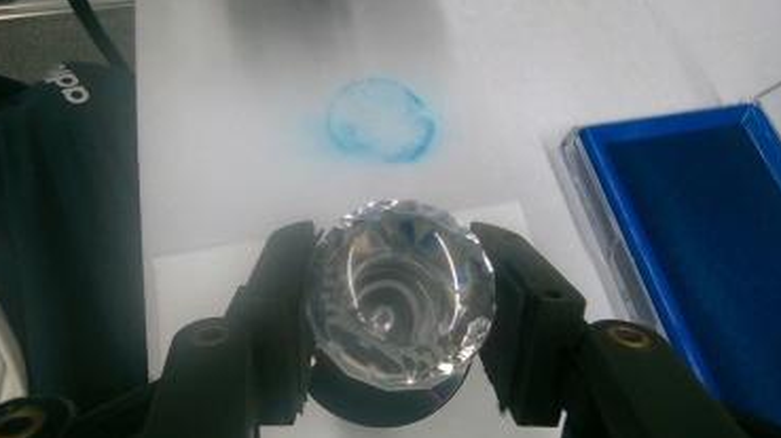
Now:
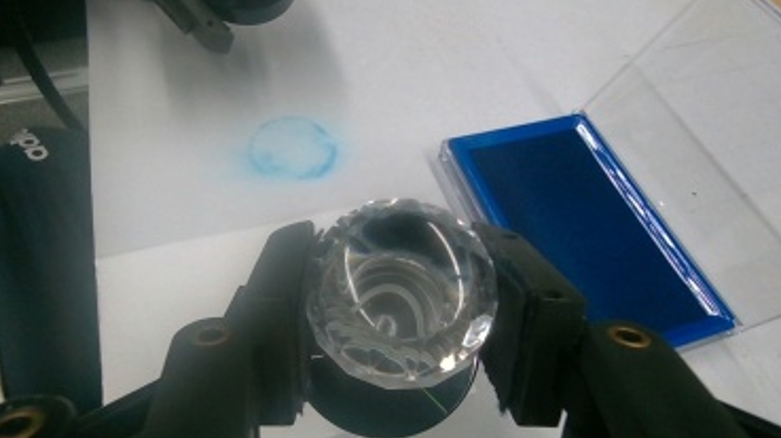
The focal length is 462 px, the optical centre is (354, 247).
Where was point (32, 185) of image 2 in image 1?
[69, 135]
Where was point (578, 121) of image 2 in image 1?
[750, 114]
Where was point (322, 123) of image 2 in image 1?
[418, 89]
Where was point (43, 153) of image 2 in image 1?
[83, 95]
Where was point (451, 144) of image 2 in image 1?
[585, 134]
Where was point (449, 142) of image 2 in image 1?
[582, 131]
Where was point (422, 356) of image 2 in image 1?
moved
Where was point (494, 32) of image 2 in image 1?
out of view
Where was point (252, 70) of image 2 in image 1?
[334, 12]
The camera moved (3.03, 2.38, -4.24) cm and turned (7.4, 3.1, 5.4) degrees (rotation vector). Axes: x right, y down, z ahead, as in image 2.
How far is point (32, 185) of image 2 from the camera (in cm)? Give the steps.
Match in image 1: (69, 135)
Lens distortion: small
With the camera's turn undone = (69, 135) rotated by (-7.4, -3.1, -5.4) degrees = (33, 222)
Disparity in y = 222 - 185 = 37 px
Pixels from centre = 222 - 247 = -25 px
Depth = (focal length * move down - pixels from centre * move ahead) / disparity = (462 * 2.38 - (-25) * (-4.24)) / 37 = (1099.56 - 106) / 37 = 993.56 / 37 = 26.9 cm
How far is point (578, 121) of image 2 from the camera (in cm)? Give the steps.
Match in image 1: (750, 114)
Lens distortion: small
With the camera's turn undone = (750, 114) rotated by (-7.4, -3.1, -5.4) degrees = (687, 148)
Disparity in x = 687 - 578 = 109 px
Pixels from centre = 687 - 354 = 333 px
Depth = (focal length * move right - pixels from centre * move ahead) / disparity = (462 * 3.03 - 333 * (-4.24)) / 109 = (1399.86 - (-1411.92)) / 109 = 2811.78 / 109 = 25.8 cm
